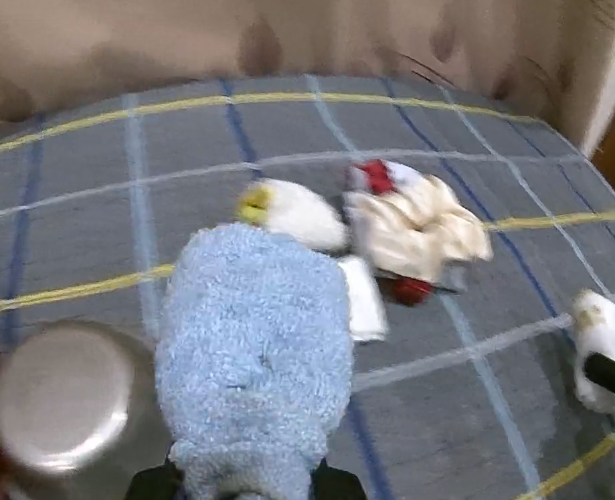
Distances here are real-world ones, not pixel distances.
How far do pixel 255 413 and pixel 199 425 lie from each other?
0.015m

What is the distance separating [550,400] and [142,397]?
0.890 ft

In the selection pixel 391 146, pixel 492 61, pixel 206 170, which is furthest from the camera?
pixel 492 61

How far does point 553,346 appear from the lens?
281mm

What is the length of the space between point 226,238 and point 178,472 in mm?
75

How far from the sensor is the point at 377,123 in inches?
17.87

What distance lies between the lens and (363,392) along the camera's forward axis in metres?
0.233

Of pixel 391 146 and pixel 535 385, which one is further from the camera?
pixel 391 146

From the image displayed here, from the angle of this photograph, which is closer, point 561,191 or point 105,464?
point 105,464

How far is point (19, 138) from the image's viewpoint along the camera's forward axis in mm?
355

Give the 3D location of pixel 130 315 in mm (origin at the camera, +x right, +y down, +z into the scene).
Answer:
(-115, 41, 246)

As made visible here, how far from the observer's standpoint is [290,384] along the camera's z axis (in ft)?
0.355

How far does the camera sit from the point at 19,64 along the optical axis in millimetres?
310

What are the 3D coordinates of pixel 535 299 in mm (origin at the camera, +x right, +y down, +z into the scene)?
(196, 33, 312)

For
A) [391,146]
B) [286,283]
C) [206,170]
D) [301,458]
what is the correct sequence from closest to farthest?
[301,458]
[286,283]
[206,170]
[391,146]

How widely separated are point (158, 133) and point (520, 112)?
0.567 meters

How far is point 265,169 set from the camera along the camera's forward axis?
367 mm

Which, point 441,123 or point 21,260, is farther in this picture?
point 441,123

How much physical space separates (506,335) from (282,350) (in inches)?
9.15

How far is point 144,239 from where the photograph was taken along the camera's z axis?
291 millimetres

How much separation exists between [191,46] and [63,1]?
15.0cm

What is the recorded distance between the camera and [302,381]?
11.0 cm

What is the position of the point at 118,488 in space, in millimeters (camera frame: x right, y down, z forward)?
(-91, 115, 160)
